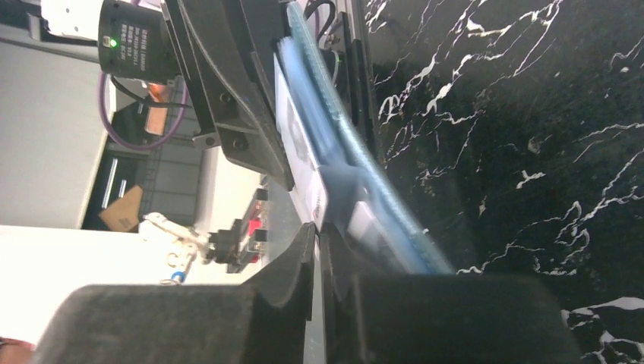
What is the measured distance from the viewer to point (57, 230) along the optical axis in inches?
81.33

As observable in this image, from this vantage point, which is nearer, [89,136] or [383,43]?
[383,43]

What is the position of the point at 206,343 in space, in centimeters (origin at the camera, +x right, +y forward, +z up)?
(-1.1, 3.0, -1.5)

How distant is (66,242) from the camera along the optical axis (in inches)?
80.65

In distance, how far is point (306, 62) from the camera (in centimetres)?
12.2

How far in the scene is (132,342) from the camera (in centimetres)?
3.0

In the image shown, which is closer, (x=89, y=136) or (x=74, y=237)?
(x=74, y=237)

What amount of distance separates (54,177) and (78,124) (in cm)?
43.6

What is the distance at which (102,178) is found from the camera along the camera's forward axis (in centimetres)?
240.8

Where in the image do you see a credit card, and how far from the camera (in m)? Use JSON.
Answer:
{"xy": [298, 152], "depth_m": 0.133}

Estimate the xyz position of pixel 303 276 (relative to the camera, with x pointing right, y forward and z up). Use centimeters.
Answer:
(-0.5, 8.4, -2.3)

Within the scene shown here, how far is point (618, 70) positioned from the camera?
141 mm

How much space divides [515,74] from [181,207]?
2.292 meters

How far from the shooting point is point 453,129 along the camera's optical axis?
232 millimetres

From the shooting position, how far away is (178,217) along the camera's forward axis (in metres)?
2.182

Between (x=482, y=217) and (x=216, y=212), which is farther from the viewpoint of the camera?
(x=216, y=212)

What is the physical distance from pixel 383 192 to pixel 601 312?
0.385 ft

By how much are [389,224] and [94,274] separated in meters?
2.447
